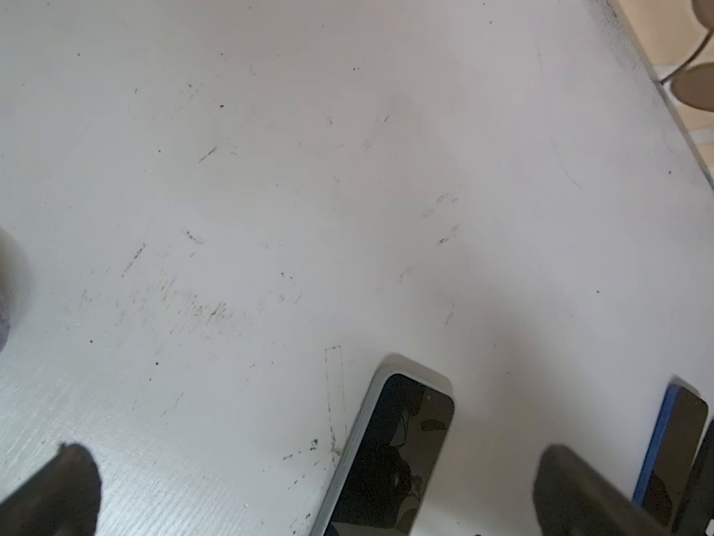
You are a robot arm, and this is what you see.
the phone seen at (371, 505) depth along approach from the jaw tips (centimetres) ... 13.6
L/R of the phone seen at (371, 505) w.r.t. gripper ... right
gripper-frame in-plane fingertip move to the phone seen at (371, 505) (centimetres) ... 3.9 right, then 22.4 down
